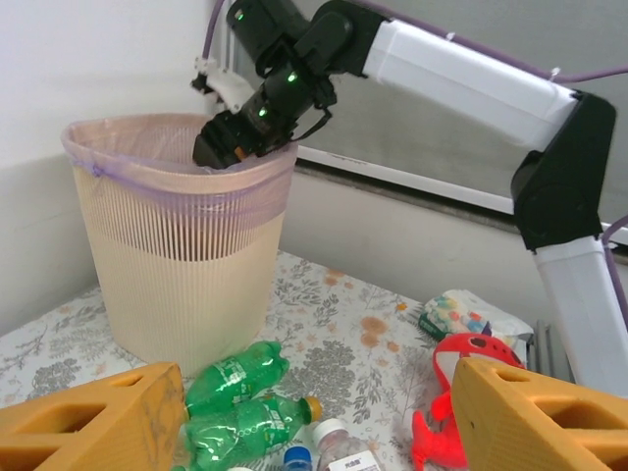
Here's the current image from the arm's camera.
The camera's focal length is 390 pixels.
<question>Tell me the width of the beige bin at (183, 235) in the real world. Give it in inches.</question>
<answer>I'd put it at 10 inches.</answer>
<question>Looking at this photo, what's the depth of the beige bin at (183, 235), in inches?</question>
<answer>It's about 16 inches away.</answer>
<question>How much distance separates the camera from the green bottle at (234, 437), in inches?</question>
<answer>About 16 inches from the camera.</answer>
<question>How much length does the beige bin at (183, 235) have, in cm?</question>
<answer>Estimated 36 centimetres.</answer>
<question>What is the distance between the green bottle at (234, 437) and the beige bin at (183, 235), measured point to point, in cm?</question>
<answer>approx 22 centimetres</answer>
